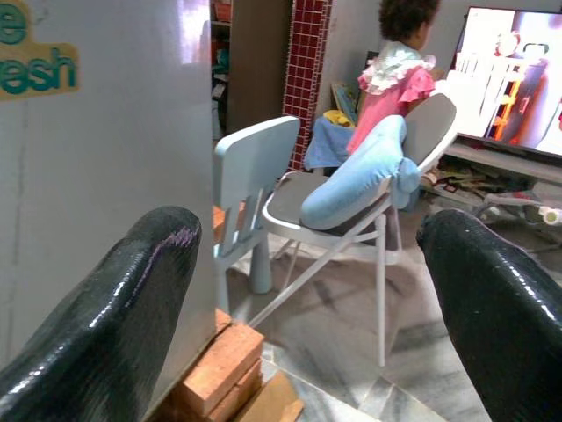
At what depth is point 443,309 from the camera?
0.093 meters

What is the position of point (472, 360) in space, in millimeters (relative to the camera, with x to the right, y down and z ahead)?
(42, 34, 78)

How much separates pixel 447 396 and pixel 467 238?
1123mm

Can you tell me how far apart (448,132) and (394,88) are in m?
0.550

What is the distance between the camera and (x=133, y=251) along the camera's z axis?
71 millimetres

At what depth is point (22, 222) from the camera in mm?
363

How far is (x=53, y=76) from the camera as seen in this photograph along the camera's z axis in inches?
13.79

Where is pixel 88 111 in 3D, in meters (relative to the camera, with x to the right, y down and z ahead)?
(-0.215, -0.107, 0.395)

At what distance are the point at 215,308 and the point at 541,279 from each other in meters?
0.790

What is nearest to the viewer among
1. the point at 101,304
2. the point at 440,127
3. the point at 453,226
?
the point at 101,304

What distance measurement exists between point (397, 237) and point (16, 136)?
0.821 m

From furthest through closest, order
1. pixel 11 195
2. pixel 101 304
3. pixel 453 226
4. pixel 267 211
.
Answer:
pixel 267 211, pixel 11 195, pixel 453 226, pixel 101 304

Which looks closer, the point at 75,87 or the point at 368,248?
the point at 75,87

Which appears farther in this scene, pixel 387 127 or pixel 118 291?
pixel 387 127

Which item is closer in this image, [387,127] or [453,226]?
[453,226]

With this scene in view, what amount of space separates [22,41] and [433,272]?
0.390 metres

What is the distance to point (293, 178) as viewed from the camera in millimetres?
1169

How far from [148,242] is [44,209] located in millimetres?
380

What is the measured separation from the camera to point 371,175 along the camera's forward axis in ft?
2.566

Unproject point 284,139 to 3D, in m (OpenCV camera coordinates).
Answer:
(0.010, -0.191, 1.004)

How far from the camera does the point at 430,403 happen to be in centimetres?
96.2

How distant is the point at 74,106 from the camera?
37.9 cm

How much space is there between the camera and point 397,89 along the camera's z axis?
1.242 metres
